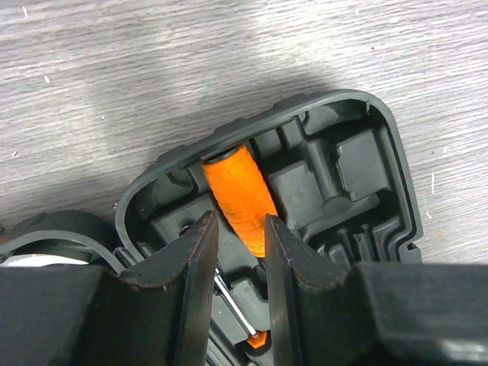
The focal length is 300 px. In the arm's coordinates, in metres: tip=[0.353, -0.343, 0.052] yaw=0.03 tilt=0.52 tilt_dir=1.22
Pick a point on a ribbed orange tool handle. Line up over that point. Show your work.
Ribbed orange tool handle: pixel (236, 181)
Going straight down, the gripper lands at: (239, 216)
Error right in the picture ≈ -0.001 m
Error up in the picture ≈ 0.019 m
Picture right, in the arm's axes = (cos(yaw), sin(yaw)) = (cos(0.03), sin(0.03)) = (1.000, 0.030)
Picture up, in the arm's axes = (-sin(yaw), cos(yaw)) = (-0.030, 1.000)
Move = error right × picture right + error up × picture up = -0.001 × (1.000, 0.030) + 0.019 × (-0.030, 1.000) = (-0.002, 0.019) m
New position = tip + move = (0.353, -0.343) + (-0.002, 0.019) = (0.351, -0.324) m
Length of the move = √((-0.002)² + 0.019²) = 0.019 m
Lined up before moving (within 0.02 m)? 0.019 < 0.02, so yes
